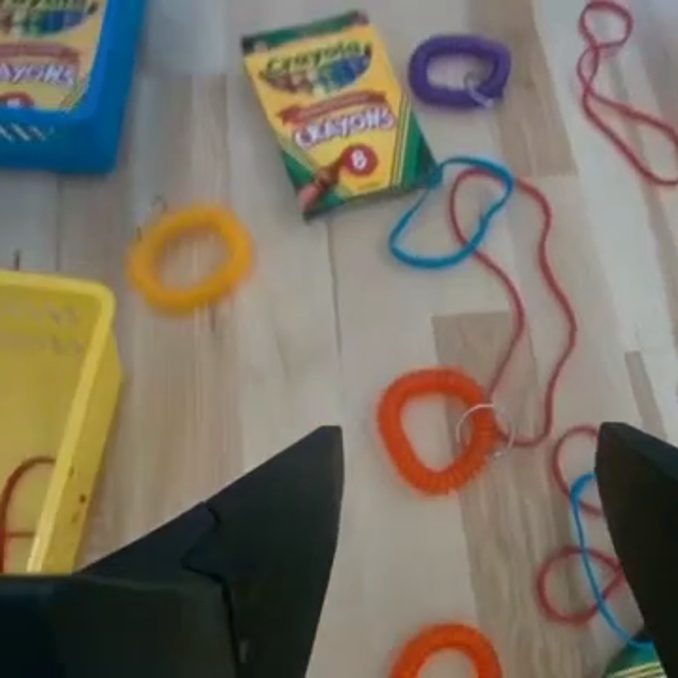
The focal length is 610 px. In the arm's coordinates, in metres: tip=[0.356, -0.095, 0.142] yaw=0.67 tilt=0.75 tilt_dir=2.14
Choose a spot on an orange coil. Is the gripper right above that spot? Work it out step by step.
Orange coil: at (428, 383)
Spot straight below the gripper: (411, 535)
Offset right in the picture ≈ 0.007 m
Offset up in the picture ≈ 0.063 m
Picture right, in the arm's axes = (cos(yaw), sin(yaw)) = (cos(0.67), sin(0.67)) = (0.784, 0.621)
Picture up, in the arm's axes = (-sin(yaw), cos(yaw)) = (-0.621, 0.784)
Move = offset right · picture right + offset up · picture up = 0.007 · (0.784, 0.621) + 0.063 · (-0.621, 0.784) = (-0.034, 0.054) m
Target = tip + move = (0.356, -0.095) + (-0.034, 0.054) = (0.322, -0.041) m
Length of the move = √((-0.034)² + 0.054²) = 0.064 m
Lined up (within 0.02 m)? 0.064 ≥ 0.02, so no
